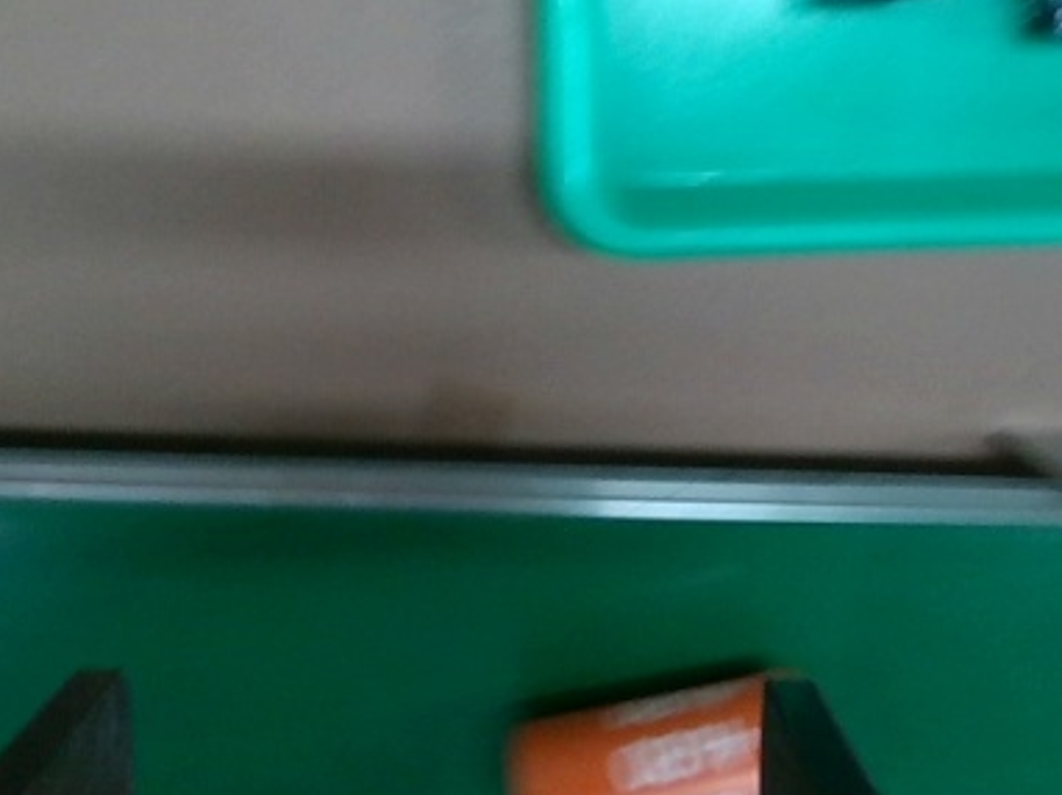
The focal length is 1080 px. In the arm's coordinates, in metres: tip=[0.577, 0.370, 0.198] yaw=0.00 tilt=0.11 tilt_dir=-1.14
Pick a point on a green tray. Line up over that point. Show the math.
Green tray: pixel (726, 115)
Where the gripper would land: (462, 367)
Error right in the picture ~ 0.087 m
Error up in the picture ~ 0.082 m
Picture right, in the arm's axes = (cos(yaw), sin(yaw)) = (cos(0.00), sin(0.00)) = (1.000, 0.000)
Picture up, in the arm's axes = (-sin(yaw), cos(yaw)) = (0.000, 1.000)
Move = error right * picture right + error up * picture up = 0.087 * (1.000, 0.000) + 0.082 * (0.000, 1.000) = (0.087, 0.082) m
Goal = tip + move = (0.577, 0.370) + (0.087, 0.082) = (0.664, 0.452) m
Length of the move = sqrt(0.087**2 + 0.082**2) = 0.120 m
Lined up to begin with (within 0.02 m)? 0.120 >= 0.02, so no
